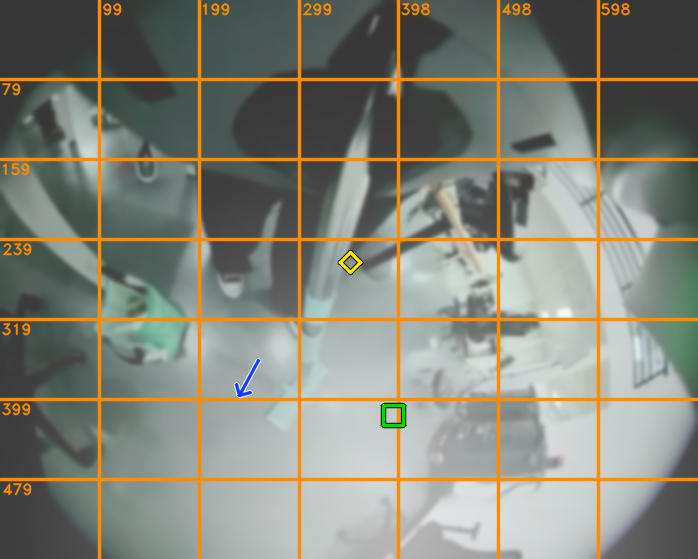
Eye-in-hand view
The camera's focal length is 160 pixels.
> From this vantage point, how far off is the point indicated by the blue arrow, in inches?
approx. 19.9 in
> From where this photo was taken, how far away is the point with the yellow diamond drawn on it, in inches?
approx. 48.3 in
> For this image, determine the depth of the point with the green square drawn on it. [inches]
approx. 37.5 in
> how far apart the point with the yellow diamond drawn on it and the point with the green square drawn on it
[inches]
approx. 46.1 in
